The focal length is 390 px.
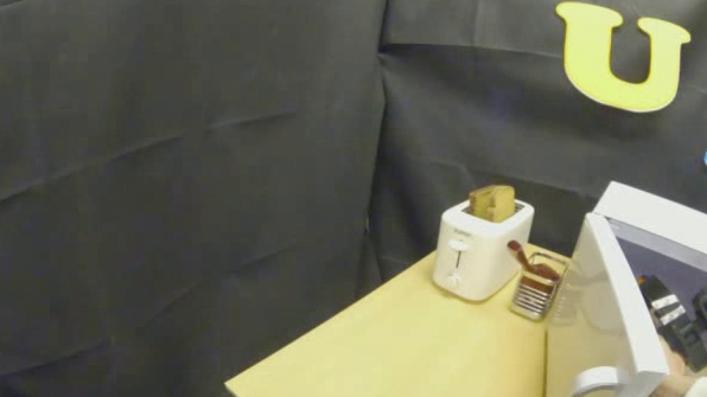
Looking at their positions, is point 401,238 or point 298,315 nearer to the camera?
point 298,315

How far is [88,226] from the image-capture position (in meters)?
0.586

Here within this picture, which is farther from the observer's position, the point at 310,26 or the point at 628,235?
the point at 310,26

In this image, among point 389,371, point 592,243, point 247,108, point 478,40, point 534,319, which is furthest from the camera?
point 478,40

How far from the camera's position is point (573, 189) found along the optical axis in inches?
35.05

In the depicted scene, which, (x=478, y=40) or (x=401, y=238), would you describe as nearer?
(x=478, y=40)

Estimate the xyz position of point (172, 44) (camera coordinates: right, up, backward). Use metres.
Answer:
(-0.358, 0.369, -0.640)

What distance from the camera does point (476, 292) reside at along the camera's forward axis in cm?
67.2

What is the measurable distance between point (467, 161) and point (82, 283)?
101.2 cm

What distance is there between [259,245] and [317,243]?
0.633ft

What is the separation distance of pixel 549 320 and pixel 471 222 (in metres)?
0.255

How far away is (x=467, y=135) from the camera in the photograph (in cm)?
102.6

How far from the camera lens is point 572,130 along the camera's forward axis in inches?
34.01

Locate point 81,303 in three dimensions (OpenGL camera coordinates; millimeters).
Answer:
(-546, -202, -580)

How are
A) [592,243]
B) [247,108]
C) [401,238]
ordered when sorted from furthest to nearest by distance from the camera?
[401,238]
[247,108]
[592,243]

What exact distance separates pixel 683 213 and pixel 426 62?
2.664 feet

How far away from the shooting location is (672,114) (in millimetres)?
691

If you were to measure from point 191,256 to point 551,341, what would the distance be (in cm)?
74.1

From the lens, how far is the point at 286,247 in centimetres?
96.6

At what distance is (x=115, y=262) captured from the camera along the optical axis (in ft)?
2.094

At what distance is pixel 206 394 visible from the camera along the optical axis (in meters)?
0.827

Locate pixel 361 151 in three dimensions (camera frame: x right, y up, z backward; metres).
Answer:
(0.021, 0.158, -1.096)

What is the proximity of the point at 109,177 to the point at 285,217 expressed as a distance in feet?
1.500
